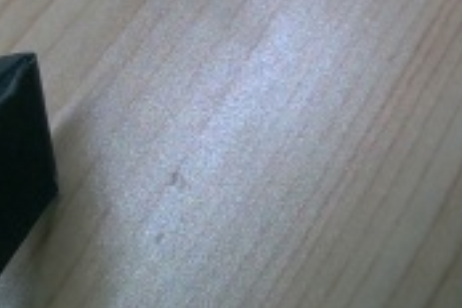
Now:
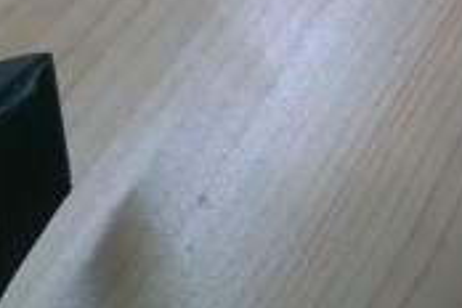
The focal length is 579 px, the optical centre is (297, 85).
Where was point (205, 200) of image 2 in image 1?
[179, 177]
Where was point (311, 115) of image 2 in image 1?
[311, 71]
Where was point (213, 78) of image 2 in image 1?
[190, 26]
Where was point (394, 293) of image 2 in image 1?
[415, 292]
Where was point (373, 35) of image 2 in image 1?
out of view
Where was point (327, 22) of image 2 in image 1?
out of view
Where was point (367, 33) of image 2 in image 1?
out of view
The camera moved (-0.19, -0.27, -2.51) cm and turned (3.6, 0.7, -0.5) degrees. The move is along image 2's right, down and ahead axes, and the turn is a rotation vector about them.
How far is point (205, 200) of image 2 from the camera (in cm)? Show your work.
Match in image 1: (179, 177)
Lens distortion: small
Without the rotation = (179, 177) rotated by (-3.6, -0.7, 0.5) degrees = (169, 214)
Parallax in x = 169 − 205 = -36 px
Pixels from centre = 169 − 297 = -128 px
Depth = (focal length × move right − pixels from centre × move ahead) ÷ parallax = (579 × (-0.19) − (-128) × (-2.51)) ÷ (-36) = (-110.01 − 321.28) ÷ (-36) = -431.29 ÷ (-36) = 12.0 cm
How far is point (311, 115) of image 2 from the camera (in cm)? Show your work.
Match in image 1: (311, 71)
Lens distortion: small
Without the rotation = (311, 71) rotated by (-3.6, -0.7, 0.5) degrees = (304, 107)
Parallax in y = 107 − 115 = -8 px, too small to triangulate
Depth ≈ 12.9 cm
